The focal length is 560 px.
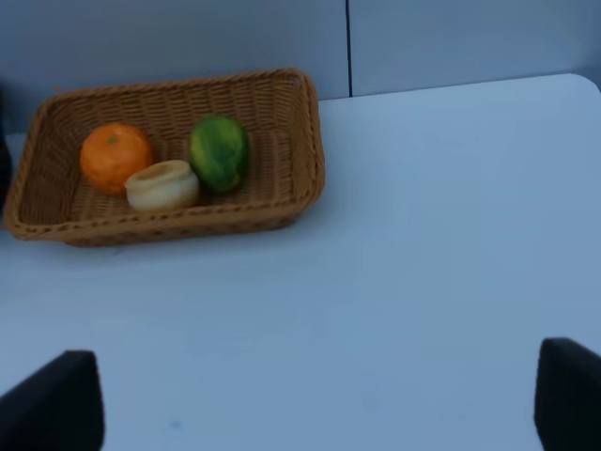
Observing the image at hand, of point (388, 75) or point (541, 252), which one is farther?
point (388, 75)

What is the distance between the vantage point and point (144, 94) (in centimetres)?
62.8

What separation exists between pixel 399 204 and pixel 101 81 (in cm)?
36.5

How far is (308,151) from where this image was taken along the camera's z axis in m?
0.56

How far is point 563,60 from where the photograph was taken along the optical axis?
2.190 feet

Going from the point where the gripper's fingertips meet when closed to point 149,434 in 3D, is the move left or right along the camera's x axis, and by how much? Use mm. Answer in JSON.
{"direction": "left", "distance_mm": 124}

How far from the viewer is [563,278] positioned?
0.51 meters

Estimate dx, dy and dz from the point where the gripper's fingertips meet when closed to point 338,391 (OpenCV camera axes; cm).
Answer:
(2.8, 10.1, 34.5)

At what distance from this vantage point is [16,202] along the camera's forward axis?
1.758ft

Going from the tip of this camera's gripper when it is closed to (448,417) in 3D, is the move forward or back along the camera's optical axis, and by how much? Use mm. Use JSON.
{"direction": "forward", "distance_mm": 322}

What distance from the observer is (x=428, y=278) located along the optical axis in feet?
1.71

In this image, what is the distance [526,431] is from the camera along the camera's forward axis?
430 millimetres

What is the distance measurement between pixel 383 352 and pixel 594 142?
0.34 m

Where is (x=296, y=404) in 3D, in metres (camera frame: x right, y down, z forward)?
(-0.002, 0.142, 0.461)

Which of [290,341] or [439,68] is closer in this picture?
[290,341]

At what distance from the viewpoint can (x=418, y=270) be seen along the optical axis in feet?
1.74

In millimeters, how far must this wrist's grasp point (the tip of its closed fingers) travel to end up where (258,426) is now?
358

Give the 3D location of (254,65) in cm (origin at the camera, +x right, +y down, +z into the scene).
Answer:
(-5.0, -18.7, 64.7)

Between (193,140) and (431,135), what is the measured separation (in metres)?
0.27

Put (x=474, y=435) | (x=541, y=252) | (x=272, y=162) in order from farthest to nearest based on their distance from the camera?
(x=272, y=162), (x=541, y=252), (x=474, y=435)

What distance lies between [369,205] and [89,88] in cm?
33.5

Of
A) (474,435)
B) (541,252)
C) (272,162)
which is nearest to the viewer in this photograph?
(474,435)

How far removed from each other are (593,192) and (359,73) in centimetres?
28.3

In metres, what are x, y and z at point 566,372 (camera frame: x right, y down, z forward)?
(0.050, 0.026, 0.106)

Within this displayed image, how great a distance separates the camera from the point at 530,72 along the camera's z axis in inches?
26.72

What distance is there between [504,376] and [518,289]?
8.5 cm

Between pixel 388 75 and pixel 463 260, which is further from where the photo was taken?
pixel 388 75
